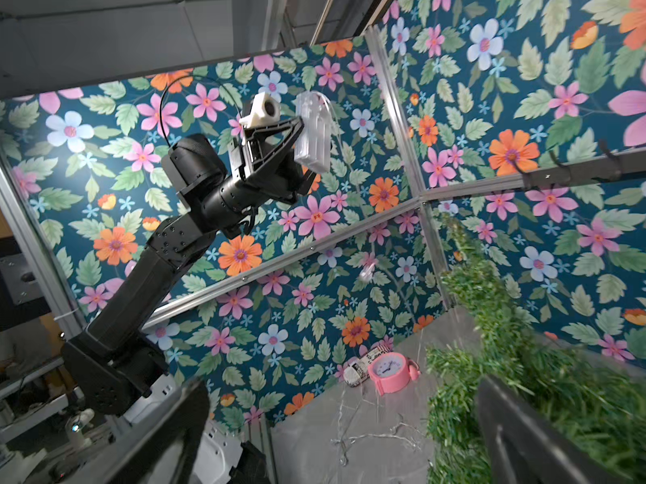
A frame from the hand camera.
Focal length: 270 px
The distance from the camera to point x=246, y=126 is 14.6 inches.
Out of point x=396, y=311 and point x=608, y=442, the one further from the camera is point x=396, y=311.
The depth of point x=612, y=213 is 19.2 inches.
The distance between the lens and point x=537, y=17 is 18.4 inches.
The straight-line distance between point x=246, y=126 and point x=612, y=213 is 26.4 inches.
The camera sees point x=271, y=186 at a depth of 14.0 inches.
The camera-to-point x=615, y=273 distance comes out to 20.3 inches.
